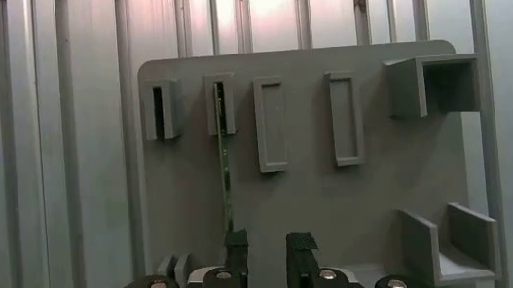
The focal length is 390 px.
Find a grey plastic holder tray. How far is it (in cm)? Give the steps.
Location: (345, 139)
Opposite edges: (147, 198), (466, 174)
Span in pixels = sqrt((466 - 147)**2 + (198 - 174)**2) = 320 px
Actual span ~ 20.5 cm
Depth = focal length * actual span / span in pixels = 390 * 20.5 / 320 = 25.0 cm
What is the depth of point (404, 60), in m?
0.245
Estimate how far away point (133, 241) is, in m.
0.249
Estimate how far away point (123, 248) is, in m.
0.249
